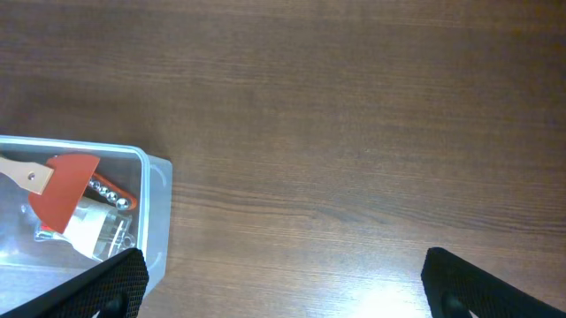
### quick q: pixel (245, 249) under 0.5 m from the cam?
Yes

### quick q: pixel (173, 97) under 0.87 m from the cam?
Yes

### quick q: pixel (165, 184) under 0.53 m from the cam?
Yes

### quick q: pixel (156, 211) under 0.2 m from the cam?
No

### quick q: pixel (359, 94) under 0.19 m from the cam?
No

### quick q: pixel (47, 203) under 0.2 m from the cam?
No

